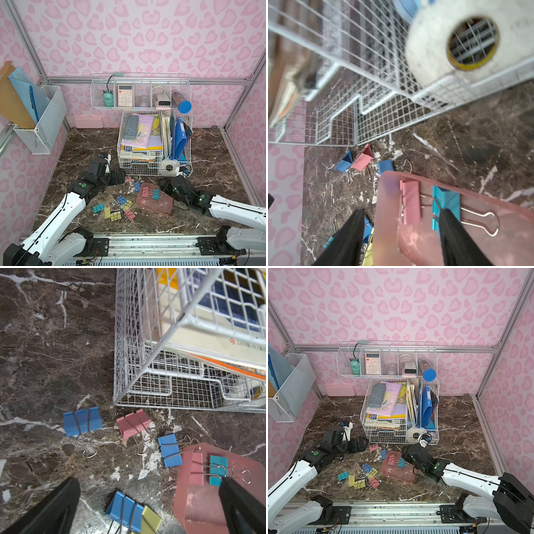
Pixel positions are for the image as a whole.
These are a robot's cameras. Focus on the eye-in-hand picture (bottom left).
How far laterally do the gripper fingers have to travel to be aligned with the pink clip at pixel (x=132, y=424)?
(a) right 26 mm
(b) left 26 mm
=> (b)
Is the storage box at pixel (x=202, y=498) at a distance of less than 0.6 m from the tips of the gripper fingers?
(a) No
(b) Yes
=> (b)
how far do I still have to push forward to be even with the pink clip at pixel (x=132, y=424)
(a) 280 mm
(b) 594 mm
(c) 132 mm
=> (c)
